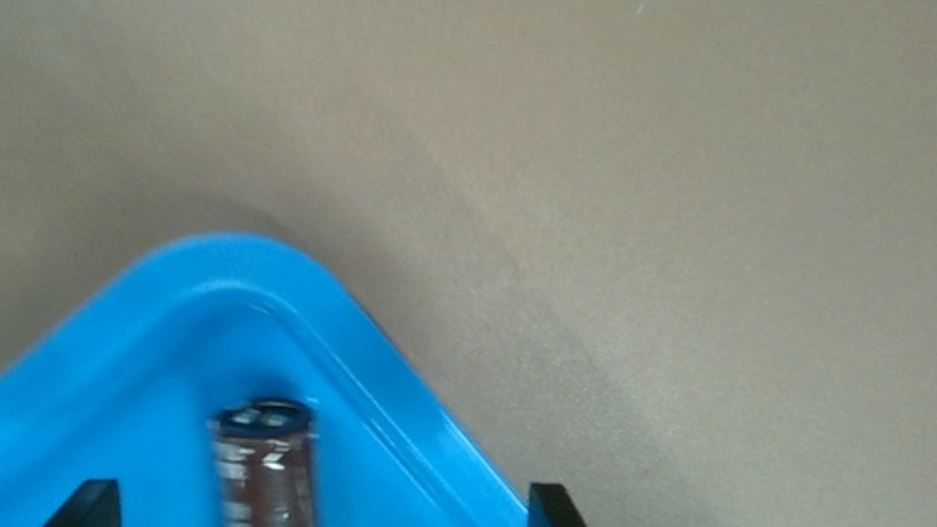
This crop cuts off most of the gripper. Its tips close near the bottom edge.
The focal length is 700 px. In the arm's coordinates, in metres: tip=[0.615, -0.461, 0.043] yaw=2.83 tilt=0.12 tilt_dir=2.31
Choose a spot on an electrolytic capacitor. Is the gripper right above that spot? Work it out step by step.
Electrolytic capacitor: at (266, 515)
Going straight down, the gripper lands at: (320, 471)
Offset right in the image ≈ -0.015 m
Offset up in the image ≈ -0.008 m
Image right, in the arm's axes = (cos(yaw), sin(yaw)) = (cos(2.83), sin(2.83)) = (-0.952, 0.307)
Image up, in the arm's axes = (-sin(yaw), cos(yaw)) = (-0.307, -0.952)
Move = offset right × image right + offset up × image up = -0.015 × (-0.952, 0.307) + (-0.008) × (-0.307, -0.952) = (0.017, 0.003) m
New position = tip + move = (0.615, -0.461) + (0.017, 0.003) = (0.632, -0.458) m
Length of the move = √(0.017² + 0.003²) = 0.017 m
Lined up (within 0.02 m)? 0.017 < 0.02, so yes
